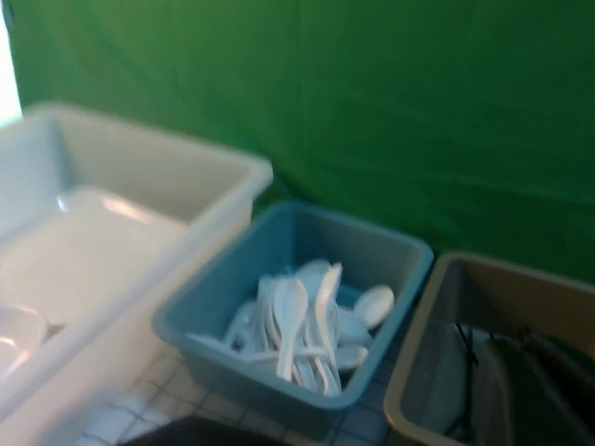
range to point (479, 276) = 27.0 inches.
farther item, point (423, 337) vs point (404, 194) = Point (404, 194).
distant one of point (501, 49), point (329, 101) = Point (329, 101).
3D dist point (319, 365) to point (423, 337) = 4.4 inches.
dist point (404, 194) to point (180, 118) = 13.0 inches.
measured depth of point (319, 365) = 22.3 inches.
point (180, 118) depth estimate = 31.2 inches.
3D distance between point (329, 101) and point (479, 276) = 11.1 inches.
